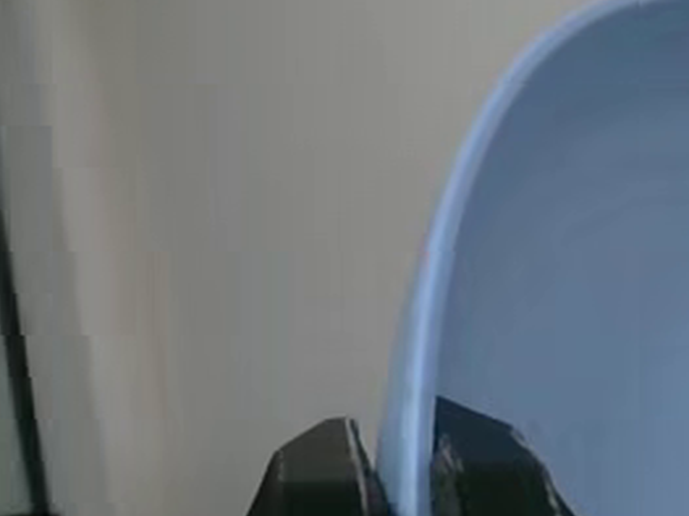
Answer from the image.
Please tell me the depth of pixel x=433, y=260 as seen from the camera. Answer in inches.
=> 3.7 in
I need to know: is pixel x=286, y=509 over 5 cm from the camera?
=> yep
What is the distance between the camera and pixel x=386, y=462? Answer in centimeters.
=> 8.1 cm
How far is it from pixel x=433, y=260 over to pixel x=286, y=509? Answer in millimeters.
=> 30 mm
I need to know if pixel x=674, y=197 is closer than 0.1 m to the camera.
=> nope
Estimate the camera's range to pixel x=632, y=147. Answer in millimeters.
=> 146 mm
